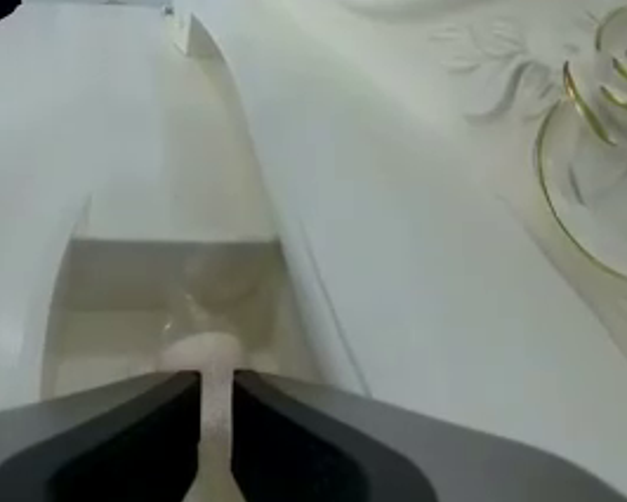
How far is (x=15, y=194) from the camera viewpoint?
200 millimetres

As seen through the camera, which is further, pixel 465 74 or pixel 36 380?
pixel 465 74

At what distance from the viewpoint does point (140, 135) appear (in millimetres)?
293

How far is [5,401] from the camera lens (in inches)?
5.02

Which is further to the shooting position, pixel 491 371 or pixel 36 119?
pixel 36 119

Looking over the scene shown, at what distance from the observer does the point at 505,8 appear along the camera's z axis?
171mm

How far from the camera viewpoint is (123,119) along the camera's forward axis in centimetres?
30.3

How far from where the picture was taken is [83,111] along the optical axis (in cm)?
28.9

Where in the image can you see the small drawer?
(154, 298)

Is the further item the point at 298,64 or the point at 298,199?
the point at 298,64

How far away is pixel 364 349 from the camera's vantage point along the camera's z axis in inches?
4.77

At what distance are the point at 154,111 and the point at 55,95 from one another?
4.61 inches

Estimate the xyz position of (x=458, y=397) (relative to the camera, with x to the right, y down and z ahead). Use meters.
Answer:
(0.049, 0.048, 0.117)

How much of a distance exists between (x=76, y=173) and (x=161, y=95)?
0.169 meters

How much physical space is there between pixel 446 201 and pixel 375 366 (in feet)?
0.346

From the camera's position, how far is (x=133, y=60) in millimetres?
397

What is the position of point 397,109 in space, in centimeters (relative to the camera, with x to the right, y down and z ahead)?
(6.4, -10.1, 25.2)

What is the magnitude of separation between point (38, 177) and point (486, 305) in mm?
300
